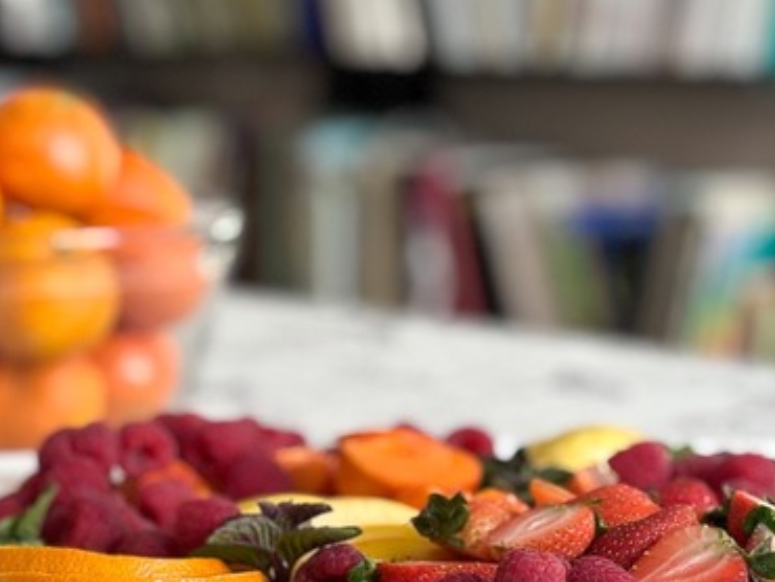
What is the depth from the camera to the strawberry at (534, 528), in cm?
57.5
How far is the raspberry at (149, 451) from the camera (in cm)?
72.4
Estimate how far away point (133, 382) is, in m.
0.896
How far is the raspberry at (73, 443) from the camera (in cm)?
69.9
